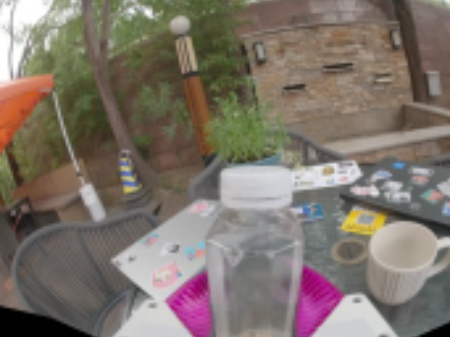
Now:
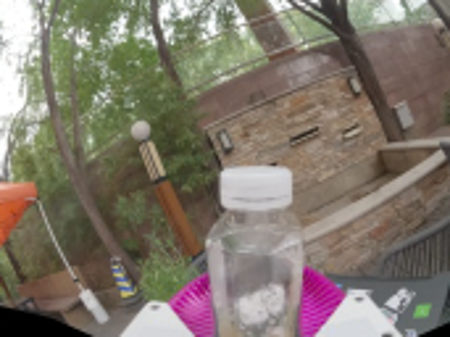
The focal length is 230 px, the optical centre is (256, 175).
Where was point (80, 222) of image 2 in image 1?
[94, 114]
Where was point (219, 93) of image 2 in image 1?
[262, 8]
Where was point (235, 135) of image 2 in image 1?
[271, 49]
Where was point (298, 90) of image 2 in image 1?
[341, 25]
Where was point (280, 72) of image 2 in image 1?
[326, 4]
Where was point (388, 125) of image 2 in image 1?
[417, 85]
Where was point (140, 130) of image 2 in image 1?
[179, 24]
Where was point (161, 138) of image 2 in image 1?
[198, 37]
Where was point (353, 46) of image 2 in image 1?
[403, 5]
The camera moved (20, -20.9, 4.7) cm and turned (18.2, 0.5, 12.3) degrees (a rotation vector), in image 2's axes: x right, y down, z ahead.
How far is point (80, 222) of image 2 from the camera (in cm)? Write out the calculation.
Same point in image 1: (94, 114)
Lens distortion: too large to triangulate
Depth by eye ≈ 259.5 cm
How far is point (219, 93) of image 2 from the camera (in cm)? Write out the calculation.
Same point in image 1: (262, 8)
Lens distortion: too large to triangulate
Depth by eye ≈ 327.1 cm
